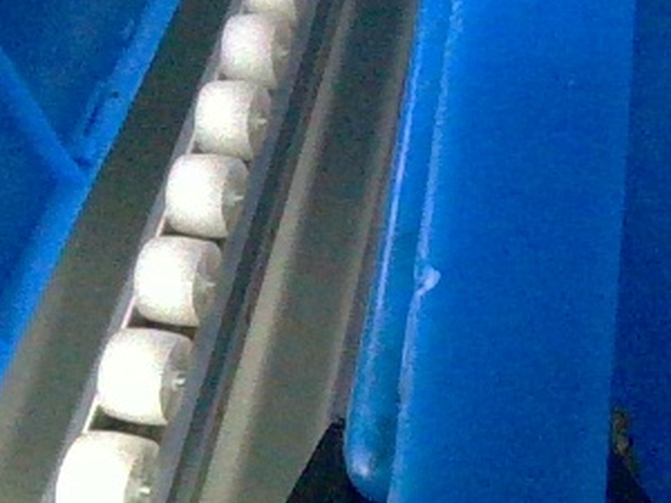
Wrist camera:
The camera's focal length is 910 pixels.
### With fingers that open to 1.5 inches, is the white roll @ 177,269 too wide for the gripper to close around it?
No

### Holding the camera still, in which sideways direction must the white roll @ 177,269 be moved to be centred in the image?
Right

